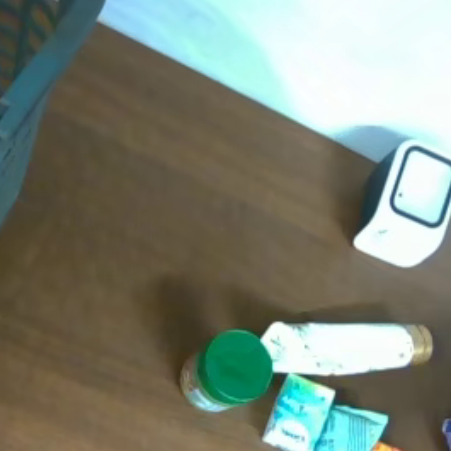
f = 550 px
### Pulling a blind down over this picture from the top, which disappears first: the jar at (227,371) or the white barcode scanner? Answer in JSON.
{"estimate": "the white barcode scanner"}

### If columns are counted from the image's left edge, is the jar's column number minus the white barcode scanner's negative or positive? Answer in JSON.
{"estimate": "negative"}

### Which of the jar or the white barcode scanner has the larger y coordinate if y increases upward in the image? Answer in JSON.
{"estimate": "the white barcode scanner"}

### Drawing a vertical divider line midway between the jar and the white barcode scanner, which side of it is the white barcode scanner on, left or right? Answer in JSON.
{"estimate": "right"}

